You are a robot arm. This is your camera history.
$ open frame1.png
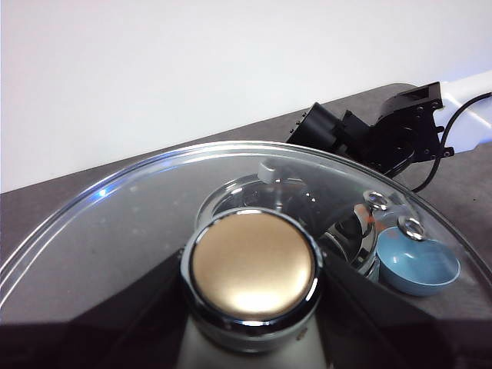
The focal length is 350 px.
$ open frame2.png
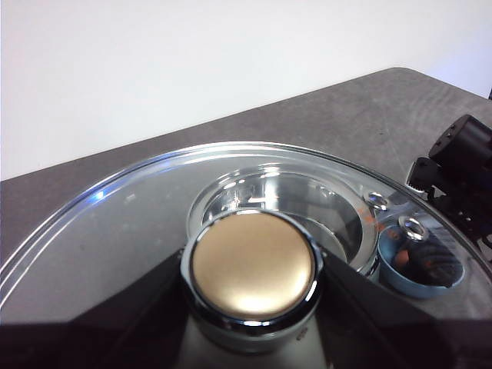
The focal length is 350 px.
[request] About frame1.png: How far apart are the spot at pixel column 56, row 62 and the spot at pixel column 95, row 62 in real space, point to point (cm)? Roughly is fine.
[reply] 7
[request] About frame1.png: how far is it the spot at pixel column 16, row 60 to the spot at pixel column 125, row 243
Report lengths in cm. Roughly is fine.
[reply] 65
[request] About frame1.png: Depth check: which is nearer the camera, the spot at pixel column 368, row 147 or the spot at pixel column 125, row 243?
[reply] spot at pixel column 125, row 243
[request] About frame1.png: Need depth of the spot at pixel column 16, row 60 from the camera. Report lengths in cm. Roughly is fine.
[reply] 65
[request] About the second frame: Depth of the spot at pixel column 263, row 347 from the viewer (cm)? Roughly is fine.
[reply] 9
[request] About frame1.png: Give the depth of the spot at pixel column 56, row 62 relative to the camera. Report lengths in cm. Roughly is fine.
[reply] 68
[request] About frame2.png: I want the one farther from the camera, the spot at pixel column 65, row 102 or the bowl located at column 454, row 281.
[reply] spot at pixel column 65, row 102
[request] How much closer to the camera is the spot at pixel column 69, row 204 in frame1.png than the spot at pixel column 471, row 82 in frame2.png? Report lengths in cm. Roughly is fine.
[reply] 125
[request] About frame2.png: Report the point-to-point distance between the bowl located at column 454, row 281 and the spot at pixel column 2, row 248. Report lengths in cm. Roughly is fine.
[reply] 68
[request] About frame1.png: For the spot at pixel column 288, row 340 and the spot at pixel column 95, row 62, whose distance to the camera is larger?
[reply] spot at pixel column 95, row 62
